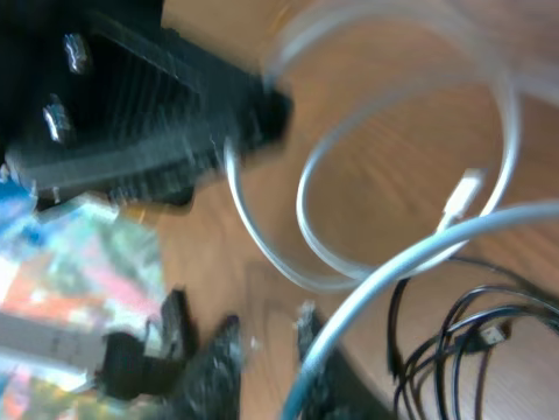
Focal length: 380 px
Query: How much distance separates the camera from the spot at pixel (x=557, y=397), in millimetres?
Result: 254 millimetres
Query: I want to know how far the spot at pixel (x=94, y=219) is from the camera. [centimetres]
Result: 100.8 centimetres
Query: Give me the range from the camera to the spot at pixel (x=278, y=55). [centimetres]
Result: 81.9 centimetres
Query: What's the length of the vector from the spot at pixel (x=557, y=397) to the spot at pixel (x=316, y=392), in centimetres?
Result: 27.6 centimetres
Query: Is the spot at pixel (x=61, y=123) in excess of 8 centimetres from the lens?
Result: yes
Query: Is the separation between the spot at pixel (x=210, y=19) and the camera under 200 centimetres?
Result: yes
